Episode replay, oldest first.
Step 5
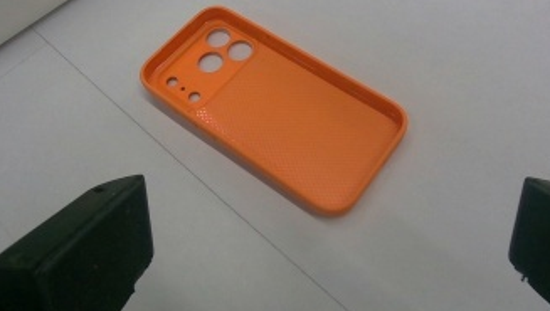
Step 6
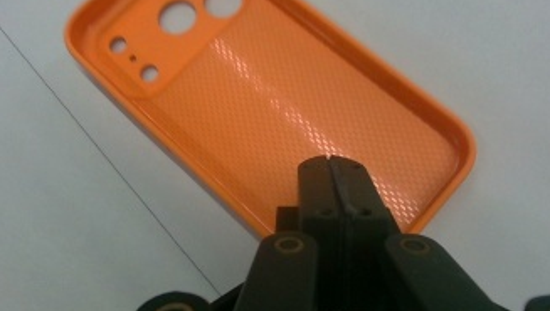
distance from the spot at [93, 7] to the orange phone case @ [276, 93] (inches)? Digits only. 3.4
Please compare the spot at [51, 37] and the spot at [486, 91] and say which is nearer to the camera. spot at [486, 91]
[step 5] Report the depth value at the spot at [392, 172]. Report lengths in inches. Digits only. 7.6
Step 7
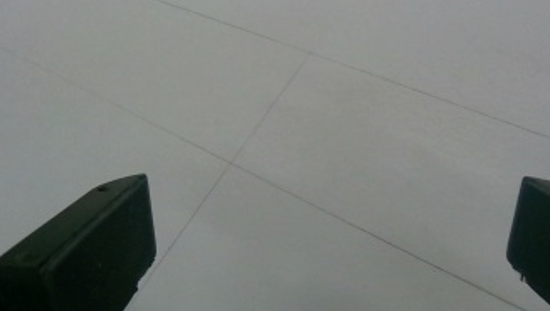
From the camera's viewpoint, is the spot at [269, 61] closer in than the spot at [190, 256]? No.
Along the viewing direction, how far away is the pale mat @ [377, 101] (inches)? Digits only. 8.5
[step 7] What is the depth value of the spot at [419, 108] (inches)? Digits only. 8.2
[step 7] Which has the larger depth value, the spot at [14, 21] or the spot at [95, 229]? spot at [14, 21]
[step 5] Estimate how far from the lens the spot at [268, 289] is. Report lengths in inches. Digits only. 6.9
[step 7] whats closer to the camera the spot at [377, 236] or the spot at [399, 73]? spot at [377, 236]
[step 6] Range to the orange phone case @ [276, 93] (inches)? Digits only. 5.7
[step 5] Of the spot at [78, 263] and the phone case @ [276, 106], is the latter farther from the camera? Yes.
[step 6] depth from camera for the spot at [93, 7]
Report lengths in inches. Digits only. 6.2
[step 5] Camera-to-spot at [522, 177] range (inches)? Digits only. 7.2
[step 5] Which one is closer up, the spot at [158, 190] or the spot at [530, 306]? spot at [530, 306]
